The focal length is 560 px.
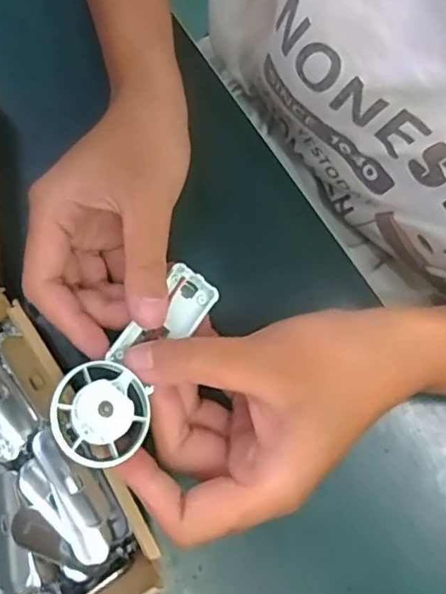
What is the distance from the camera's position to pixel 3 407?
295 mm

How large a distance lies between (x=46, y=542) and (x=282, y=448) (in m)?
0.127

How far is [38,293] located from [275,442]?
0.112m

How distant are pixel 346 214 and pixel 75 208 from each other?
0.710ft

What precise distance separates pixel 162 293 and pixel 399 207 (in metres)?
0.172

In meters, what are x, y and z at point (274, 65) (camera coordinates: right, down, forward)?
(0.030, -0.141, 0.332)

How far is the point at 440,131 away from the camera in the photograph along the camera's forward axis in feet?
0.932

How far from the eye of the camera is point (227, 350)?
0.243m

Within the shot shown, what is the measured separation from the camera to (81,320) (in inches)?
9.63

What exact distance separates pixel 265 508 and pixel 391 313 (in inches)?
3.72

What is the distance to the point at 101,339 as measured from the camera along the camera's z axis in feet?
0.812

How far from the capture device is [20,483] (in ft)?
0.930

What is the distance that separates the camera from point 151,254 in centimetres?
24.4

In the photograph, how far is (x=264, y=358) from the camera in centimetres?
24.2

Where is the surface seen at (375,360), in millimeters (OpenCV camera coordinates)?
(57, 22, 251)

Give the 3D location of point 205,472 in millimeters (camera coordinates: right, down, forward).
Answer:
(-11, 71, 258)

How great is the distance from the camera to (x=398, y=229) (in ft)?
1.197
